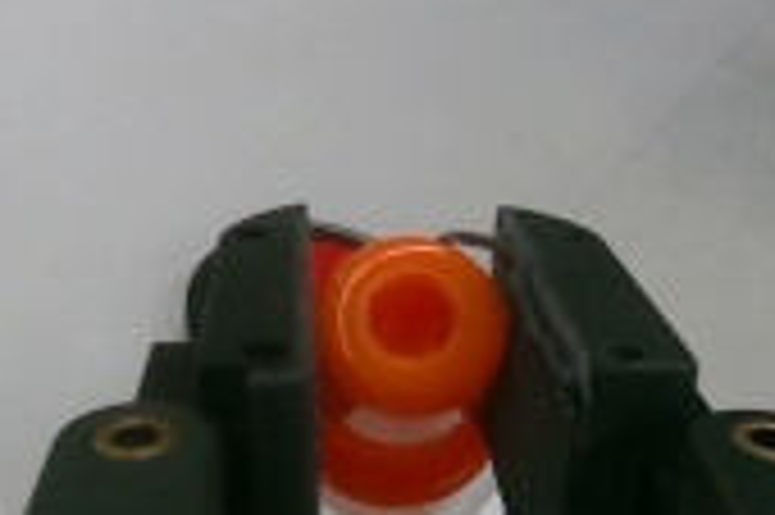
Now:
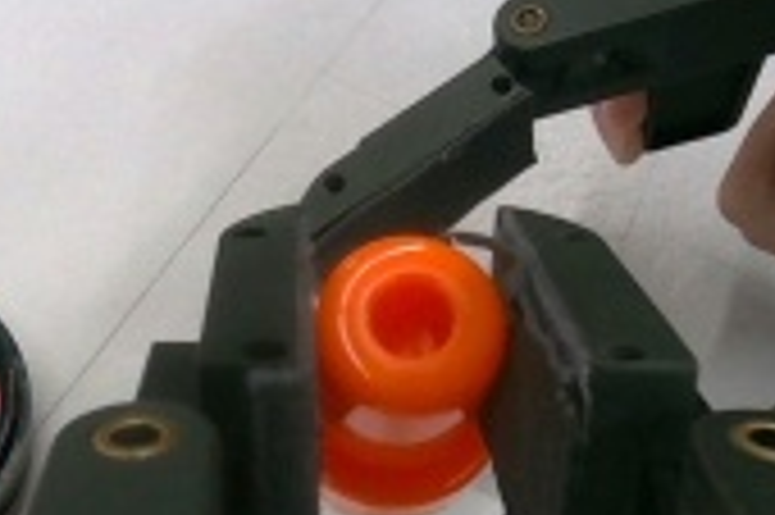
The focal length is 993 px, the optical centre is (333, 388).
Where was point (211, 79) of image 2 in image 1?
[550, 151]
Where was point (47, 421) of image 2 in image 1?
hidden
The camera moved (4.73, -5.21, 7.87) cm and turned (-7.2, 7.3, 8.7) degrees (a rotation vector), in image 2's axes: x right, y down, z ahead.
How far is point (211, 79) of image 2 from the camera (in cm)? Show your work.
Same point in image 1: (550, 151)
Lens distortion: small
Corrected for the turn = (550, 151) rotated by (7.2, -7.3, -8.7) degrees = (378, -2)
Shift in x = 378 - 211 = 167 px
Pixels from centre = 378 - 333 = 45 px
Depth = (focal length * move right - pixels from centre * move ahead) / shift = (993 * 4.73 - 45 * 7.87) / 167 = (4696.89 - 354.15) / 167 = 4342.74 / 167 = 26.0 cm
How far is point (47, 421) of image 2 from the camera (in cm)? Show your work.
Same point in image 1: hidden, so can't triangulate
Depth by eye: about 19.5 cm
